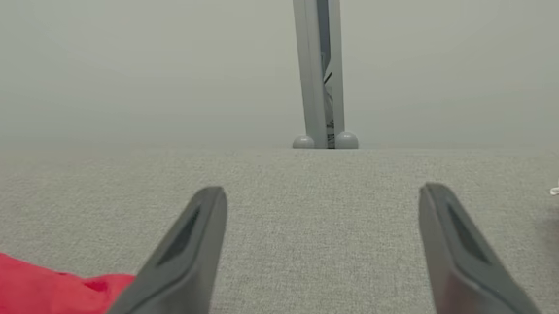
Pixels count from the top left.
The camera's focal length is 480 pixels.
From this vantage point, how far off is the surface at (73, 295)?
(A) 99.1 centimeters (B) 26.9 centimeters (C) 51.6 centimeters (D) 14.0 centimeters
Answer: B
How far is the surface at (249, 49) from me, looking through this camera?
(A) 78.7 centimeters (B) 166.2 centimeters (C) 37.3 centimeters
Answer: A
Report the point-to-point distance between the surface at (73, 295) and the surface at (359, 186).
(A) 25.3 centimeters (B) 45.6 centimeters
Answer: A
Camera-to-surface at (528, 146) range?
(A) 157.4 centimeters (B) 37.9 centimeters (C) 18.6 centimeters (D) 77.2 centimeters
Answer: D
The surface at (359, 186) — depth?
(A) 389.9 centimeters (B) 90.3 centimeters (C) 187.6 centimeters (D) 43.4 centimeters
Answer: D
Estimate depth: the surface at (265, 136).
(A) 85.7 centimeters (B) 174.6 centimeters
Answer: A
